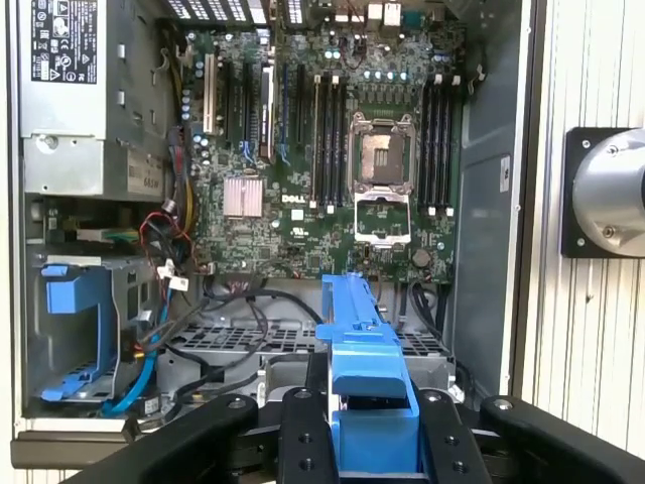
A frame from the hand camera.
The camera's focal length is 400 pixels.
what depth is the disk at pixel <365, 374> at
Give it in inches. 4.0in.
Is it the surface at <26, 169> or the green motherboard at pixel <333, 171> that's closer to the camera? The surface at <26, 169>, by the look of it.
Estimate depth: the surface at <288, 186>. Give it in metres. Approximately 0.471m.
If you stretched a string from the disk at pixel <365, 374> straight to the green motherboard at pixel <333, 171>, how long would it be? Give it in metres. approx 0.387m
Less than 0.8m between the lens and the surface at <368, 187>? Yes.
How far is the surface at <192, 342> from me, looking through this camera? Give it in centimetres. Around 42.7cm.
